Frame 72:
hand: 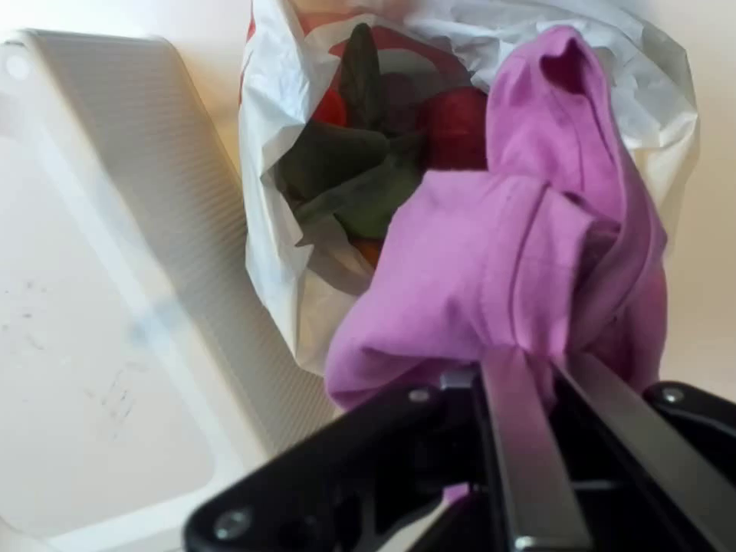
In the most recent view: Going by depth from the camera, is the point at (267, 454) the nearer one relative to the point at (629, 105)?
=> No.
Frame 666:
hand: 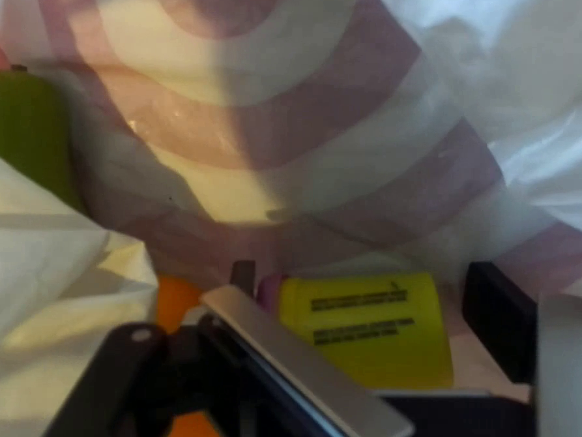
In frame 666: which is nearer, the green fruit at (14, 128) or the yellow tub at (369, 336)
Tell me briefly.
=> The yellow tub is nearer.
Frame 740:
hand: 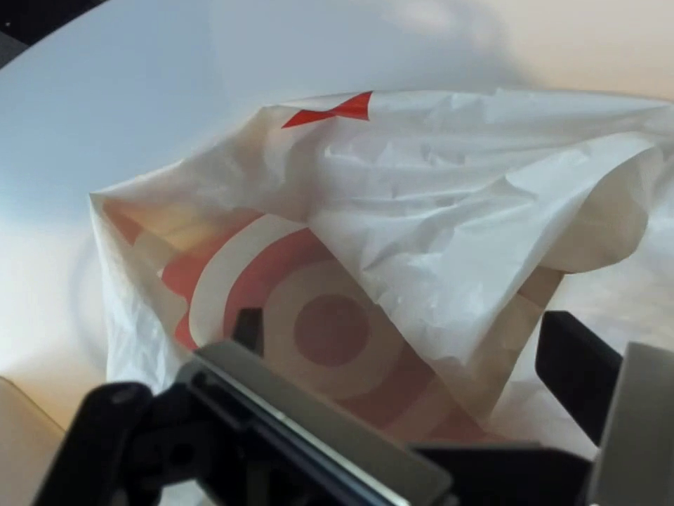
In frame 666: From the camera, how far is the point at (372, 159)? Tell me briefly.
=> The point at (372, 159) sits about 16.1 cm away.
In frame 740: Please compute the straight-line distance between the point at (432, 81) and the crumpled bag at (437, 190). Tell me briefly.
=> Just about 7.4 cm.
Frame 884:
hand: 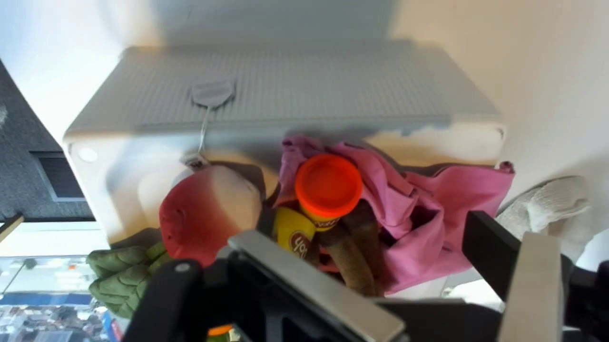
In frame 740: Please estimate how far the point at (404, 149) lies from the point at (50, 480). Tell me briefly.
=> They're about 21.5 cm apart.
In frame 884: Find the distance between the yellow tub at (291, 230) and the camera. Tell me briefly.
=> 26.5 cm from the camera.
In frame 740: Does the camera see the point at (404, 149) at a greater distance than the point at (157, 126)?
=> No.
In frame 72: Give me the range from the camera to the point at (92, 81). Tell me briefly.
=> About 36.2 cm from the camera.
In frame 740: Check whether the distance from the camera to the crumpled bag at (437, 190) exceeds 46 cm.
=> No.
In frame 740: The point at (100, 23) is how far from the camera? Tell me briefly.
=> Around 29.5 cm.
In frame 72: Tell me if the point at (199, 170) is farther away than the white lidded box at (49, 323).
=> Yes.
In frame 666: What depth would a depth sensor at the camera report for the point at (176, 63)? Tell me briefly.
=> It's roughly 16.2 cm from the lens.
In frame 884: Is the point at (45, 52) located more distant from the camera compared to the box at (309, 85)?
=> Yes.
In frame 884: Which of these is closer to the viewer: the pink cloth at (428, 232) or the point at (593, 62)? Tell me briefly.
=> Going with the pink cloth at (428, 232).
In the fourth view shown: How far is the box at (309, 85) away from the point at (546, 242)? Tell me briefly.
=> Estimated: 23.4 cm.
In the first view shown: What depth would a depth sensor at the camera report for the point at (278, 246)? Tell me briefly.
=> About 36.3 cm from the camera.
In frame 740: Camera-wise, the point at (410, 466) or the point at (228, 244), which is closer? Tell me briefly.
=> That's the point at (410, 466).
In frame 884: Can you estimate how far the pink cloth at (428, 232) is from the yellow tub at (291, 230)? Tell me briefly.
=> Around 11.8 cm, point to point.
